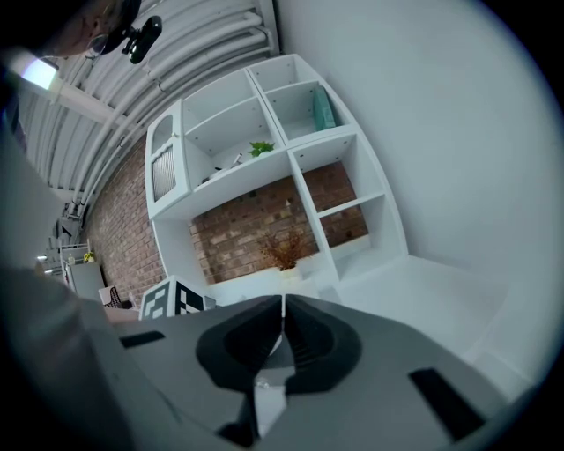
From the camera, how far is point (251, 273)? Round it. Write numbers in words.

thirty inches

At what distance from the camera does point (379, 235) appear? Round it. Write numbers in words.

twenty inches

Let me know whether point (365, 197) is farther from the camera than 6 inches. Write 1 for yes and 0 for no.

1

which is nearer, point (350, 166) or point (352, 210)

point (350, 166)

does point (359, 225) sit further than 36 inches away from the lens
Write 1 for yes and 0 for no.

0

Next, the distance between point (251, 273) and point (218, 219). Round it. Write numbers in words.

fifteen inches

What's the z-distance of point (218, 219) from the camera? Round it. Write numbers in words.

thirty-one inches

